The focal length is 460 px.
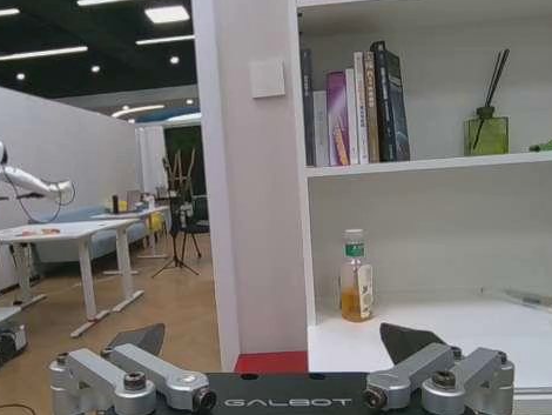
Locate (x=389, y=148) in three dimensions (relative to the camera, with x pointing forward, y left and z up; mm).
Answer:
(1013, -241, 125)

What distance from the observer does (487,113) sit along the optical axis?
1141 millimetres

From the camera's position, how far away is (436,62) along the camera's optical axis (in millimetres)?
1172

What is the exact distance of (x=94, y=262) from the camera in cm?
541.0

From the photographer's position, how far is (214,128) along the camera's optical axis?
4.009ft

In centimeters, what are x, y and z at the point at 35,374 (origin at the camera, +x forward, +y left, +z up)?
(262.2, 142.3, -98.9)

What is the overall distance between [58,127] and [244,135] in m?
5.41

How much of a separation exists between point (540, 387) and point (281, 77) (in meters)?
0.87

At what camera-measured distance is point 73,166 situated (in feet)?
19.96

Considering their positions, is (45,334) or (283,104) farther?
(45,334)

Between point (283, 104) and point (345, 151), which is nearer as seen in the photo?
point (345, 151)

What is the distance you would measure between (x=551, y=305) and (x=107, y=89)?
701.7 cm

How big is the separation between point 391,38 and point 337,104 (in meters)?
0.28

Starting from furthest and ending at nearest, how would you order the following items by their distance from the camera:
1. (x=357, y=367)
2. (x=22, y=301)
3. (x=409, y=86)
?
(x=22, y=301)
(x=409, y=86)
(x=357, y=367)

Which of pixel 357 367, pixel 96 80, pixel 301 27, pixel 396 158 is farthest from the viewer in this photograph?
pixel 96 80

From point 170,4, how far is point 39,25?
6.380 feet

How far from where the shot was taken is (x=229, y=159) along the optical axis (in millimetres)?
1233

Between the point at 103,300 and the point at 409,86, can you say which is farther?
the point at 103,300

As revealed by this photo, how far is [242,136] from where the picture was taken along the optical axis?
1226mm

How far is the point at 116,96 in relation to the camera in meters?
6.83

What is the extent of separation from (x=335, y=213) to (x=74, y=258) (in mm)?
4684

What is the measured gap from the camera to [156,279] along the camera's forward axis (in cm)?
495.9

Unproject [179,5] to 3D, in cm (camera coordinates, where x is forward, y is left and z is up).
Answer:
(672.9, 140.5, 292.1)
